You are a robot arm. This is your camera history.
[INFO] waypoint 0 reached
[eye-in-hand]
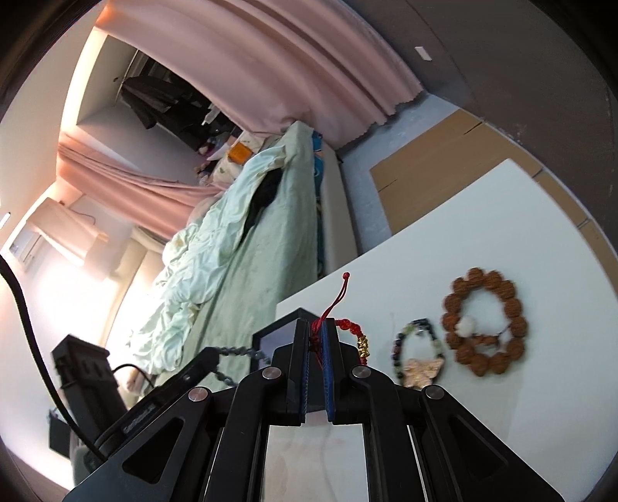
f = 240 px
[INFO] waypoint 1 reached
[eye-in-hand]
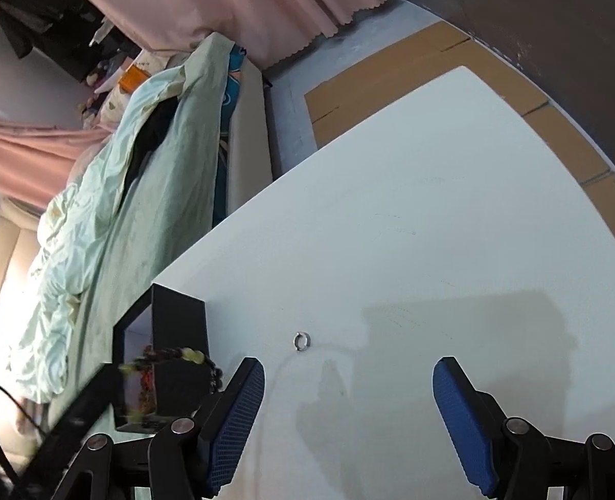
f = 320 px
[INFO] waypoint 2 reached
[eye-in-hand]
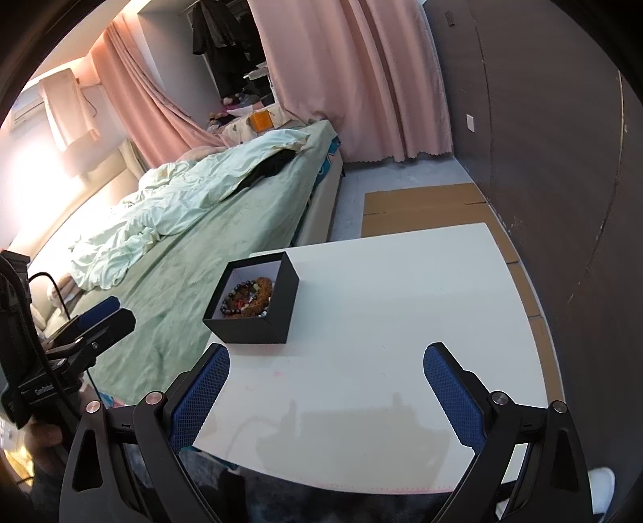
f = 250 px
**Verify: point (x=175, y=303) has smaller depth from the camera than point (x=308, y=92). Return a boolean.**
True

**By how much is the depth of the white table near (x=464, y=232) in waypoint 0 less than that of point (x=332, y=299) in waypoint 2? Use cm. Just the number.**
12.0

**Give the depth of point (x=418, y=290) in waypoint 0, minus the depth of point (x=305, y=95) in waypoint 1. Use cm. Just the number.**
-99.0

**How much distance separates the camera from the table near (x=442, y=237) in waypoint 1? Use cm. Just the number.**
17.0

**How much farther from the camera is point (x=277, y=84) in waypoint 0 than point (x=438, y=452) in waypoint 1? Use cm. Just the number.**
101.4

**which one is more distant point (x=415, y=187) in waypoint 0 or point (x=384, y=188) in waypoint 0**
point (x=384, y=188) in waypoint 0

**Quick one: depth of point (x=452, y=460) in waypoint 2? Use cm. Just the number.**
15.3

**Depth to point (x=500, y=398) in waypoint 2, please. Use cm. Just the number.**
6.1

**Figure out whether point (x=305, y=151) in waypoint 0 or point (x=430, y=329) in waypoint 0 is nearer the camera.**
point (x=430, y=329) in waypoint 0

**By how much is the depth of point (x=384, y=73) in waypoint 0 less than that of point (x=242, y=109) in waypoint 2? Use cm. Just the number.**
70.7

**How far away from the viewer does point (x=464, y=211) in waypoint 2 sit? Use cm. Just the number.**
103.8

